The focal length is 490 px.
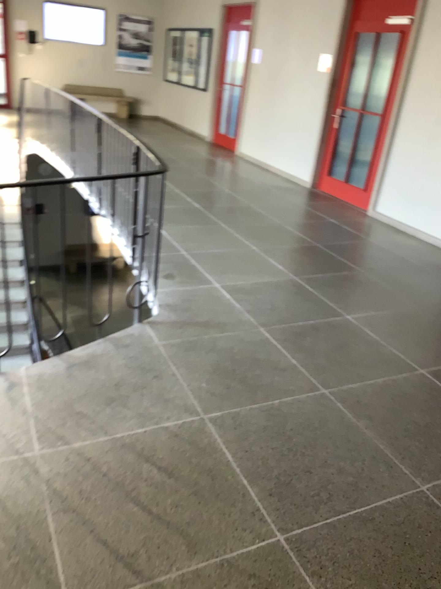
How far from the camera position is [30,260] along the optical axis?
2.33 meters

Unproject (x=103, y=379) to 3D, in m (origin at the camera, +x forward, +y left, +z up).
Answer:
(2.46, 0.59, -0.43)

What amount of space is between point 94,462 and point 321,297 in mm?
2228

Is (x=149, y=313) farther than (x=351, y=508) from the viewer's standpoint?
Yes

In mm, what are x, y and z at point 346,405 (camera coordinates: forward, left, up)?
(2498, -633, -565)

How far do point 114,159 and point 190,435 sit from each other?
9.51 feet

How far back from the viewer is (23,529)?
5.46 ft

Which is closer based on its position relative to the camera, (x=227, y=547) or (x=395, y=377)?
(x=227, y=547)

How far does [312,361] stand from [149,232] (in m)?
1.24

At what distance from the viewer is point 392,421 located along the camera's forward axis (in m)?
2.41

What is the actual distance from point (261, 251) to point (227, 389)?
2.17 m

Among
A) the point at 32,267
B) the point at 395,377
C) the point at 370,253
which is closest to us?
the point at 32,267

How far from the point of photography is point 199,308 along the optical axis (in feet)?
10.8

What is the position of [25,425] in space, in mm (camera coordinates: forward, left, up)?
(2104, 834, -564)

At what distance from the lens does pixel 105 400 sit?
91.3 inches

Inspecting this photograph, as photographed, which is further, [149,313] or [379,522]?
[149,313]

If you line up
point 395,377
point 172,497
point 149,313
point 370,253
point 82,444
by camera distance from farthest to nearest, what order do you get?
1. point 370,253
2. point 149,313
3. point 395,377
4. point 82,444
5. point 172,497

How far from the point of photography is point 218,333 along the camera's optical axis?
3.02 m

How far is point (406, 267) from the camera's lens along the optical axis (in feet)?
14.7

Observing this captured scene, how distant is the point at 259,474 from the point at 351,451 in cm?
46

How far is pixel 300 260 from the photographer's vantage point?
4.37 meters

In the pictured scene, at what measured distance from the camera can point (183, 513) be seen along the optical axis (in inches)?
70.3

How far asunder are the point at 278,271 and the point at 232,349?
4.47 feet
